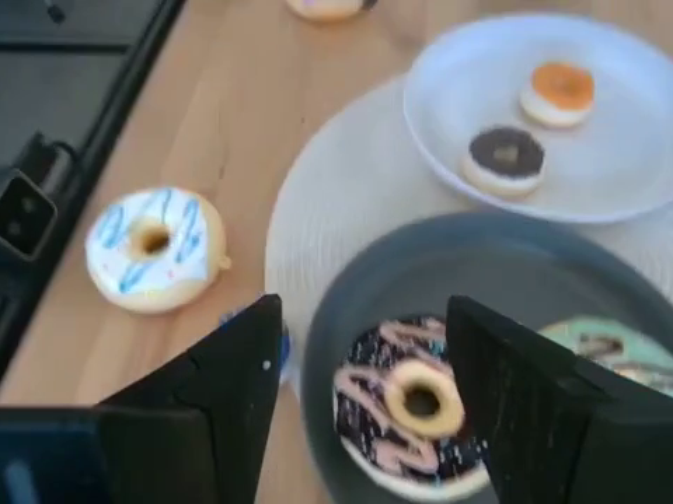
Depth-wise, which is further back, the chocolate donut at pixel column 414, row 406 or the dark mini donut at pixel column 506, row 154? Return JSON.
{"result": "dark mini donut"}

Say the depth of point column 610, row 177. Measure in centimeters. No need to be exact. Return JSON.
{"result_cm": 30}

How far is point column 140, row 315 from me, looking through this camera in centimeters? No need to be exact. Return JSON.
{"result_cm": 26}

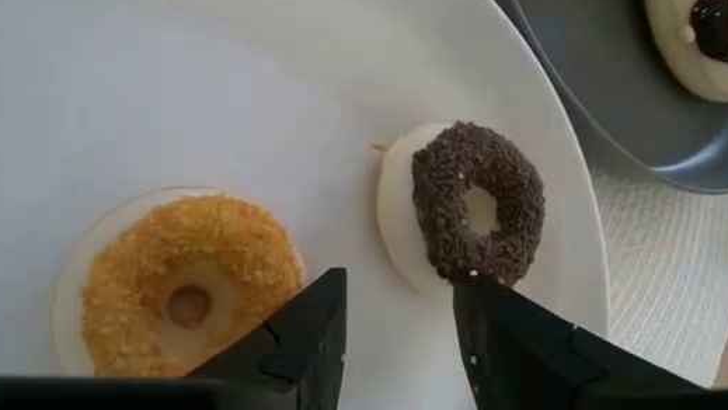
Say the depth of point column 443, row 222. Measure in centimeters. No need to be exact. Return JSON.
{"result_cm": 11}

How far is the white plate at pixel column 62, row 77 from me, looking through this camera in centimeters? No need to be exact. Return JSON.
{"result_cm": 9}

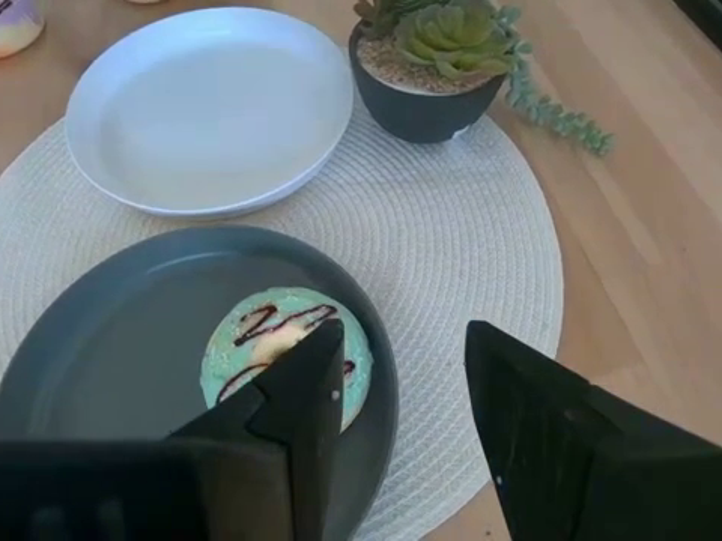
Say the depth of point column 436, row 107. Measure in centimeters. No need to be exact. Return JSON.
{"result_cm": 29}

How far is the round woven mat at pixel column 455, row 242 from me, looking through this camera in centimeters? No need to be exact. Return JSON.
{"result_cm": 30}

